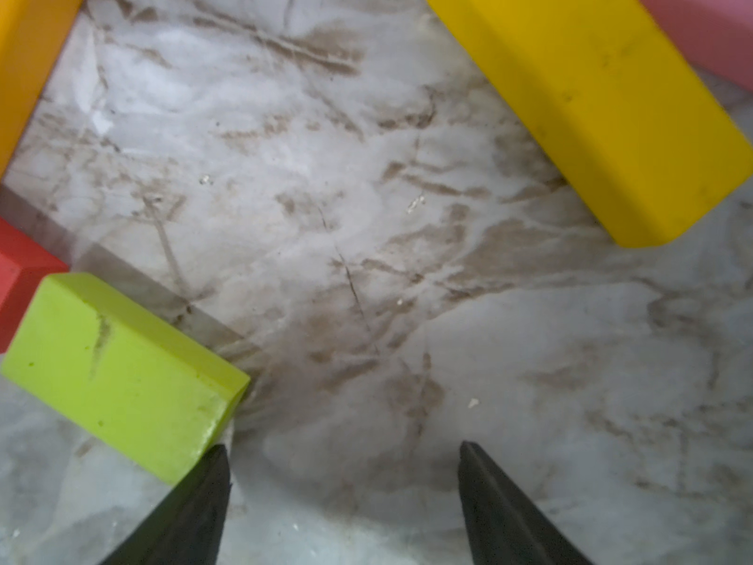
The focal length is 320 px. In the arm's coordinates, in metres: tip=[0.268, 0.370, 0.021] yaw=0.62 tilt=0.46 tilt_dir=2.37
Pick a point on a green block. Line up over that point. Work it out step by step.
Green block: pixel (96, 356)
Where the gripper would land: (348, 455)
Gap right in the image: about -0.064 m
Gap up in the image: about 0.032 m
Image right, in the arm's axes = (cos(yaw), sin(yaw)) = (cos(0.62), sin(0.62)) = (0.814, 0.581)
Image up, in the arm's axes = (-sin(yaw), cos(yaw)) = (-0.581, 0.814)
Move = gap right * image right + gap up * image up = -0.064 * (0.814, 0.581) + 0.032 * (-0.581, 0.814) = (-0.071, -0.011) m
New position = tip + move = (0.268, 0.370) + (-0.071, -0.011) = (0.197, 0.359) m
Distance to move = sqrt((-0.071)^2 + (-0.011)^2) = 0.072 m
Lined up to begin with (within 0.02 m)? 0.072 >= 0.02, so no
